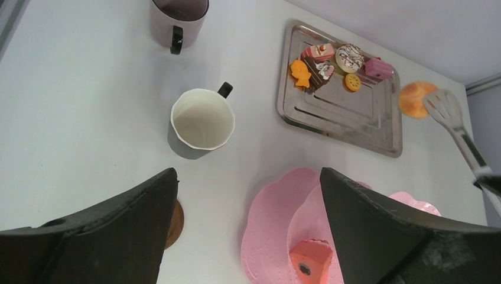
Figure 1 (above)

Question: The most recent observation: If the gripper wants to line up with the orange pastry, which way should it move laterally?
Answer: Right.

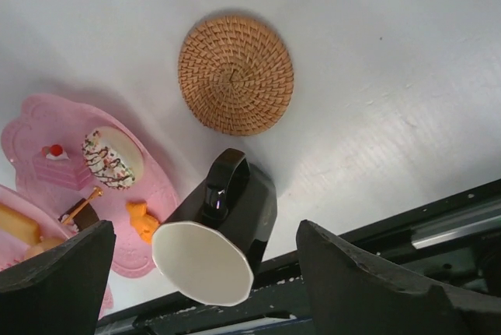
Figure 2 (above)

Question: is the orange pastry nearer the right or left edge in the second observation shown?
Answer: Left.

